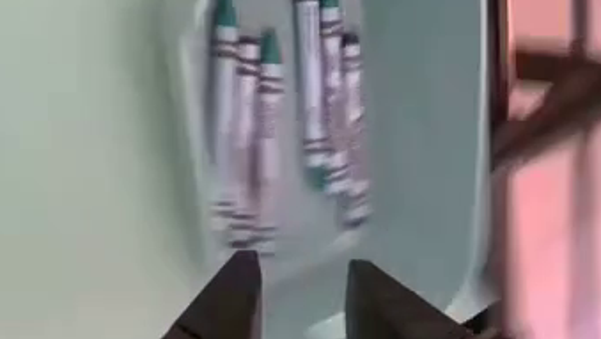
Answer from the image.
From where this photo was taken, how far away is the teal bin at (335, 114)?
About 25.0 cm.

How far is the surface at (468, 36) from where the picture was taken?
About 23.4 cm.

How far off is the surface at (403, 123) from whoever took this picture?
About 25.5 cm.

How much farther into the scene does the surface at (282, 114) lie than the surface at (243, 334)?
About 16.3 cm.

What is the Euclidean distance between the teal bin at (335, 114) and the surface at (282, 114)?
About 2.6 cm.

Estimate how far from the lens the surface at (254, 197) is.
About 23.7 cm.

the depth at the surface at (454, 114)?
About 24.3 cm.

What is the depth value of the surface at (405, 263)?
About 26.8 cm.

